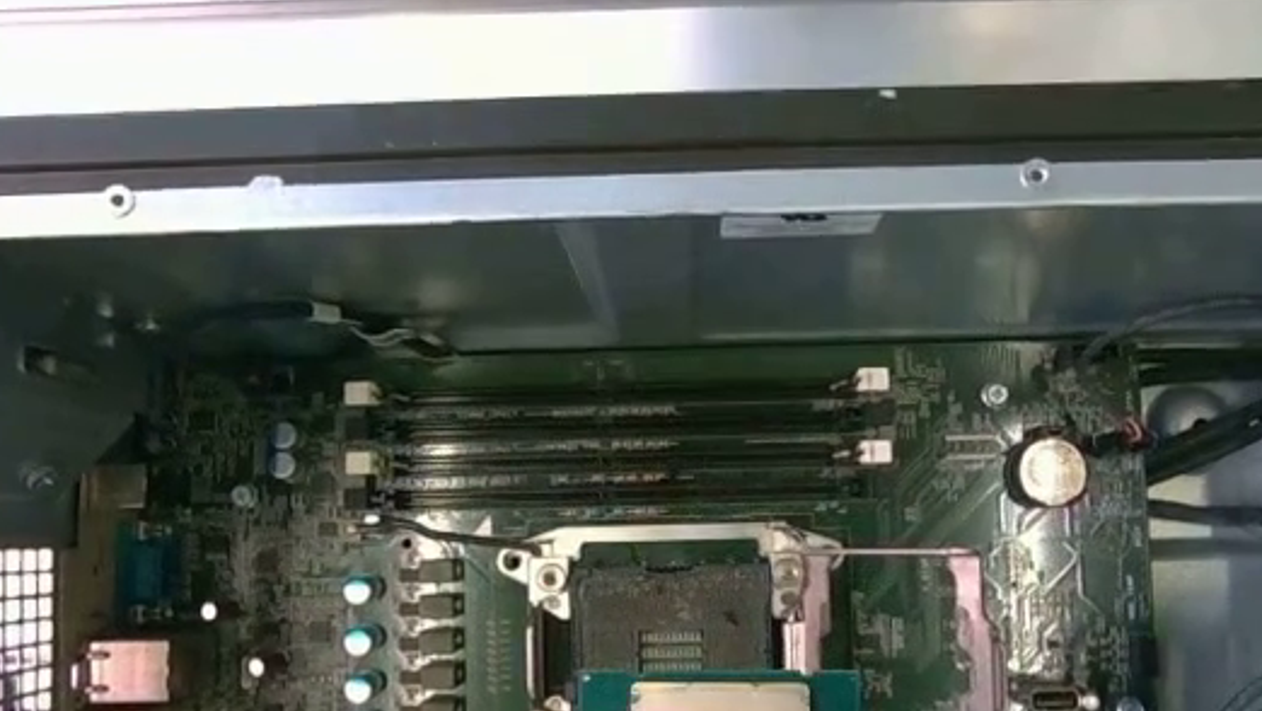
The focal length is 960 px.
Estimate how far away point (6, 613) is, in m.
0.235
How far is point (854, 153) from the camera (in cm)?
14.2
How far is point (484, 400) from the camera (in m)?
0.290
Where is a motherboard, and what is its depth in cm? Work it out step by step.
Position in the image: (383, 559)
Edges: (90, 645), (1151, 634)
Apparent size = √((1151 − 90)² + (645 − 634)²) = 1061 px
Physical size ≈ 30.0 cm
Distance = focal length × physical size ÷ apparent size = 960 × 30.0 ÷ 1061 = 27.1 cm
